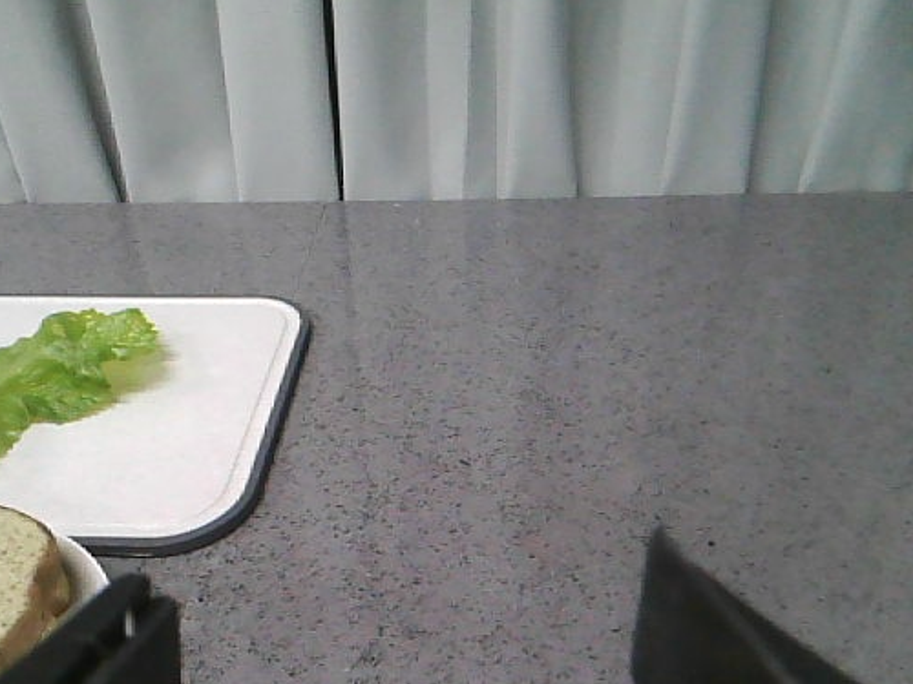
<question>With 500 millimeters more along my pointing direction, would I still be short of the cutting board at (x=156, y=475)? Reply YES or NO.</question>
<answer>NO</answer>
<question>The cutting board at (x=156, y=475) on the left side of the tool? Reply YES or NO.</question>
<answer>YES</answer>
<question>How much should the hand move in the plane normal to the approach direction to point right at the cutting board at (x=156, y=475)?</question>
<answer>left by 124 millimeters, down by 137 millimeters</answer>
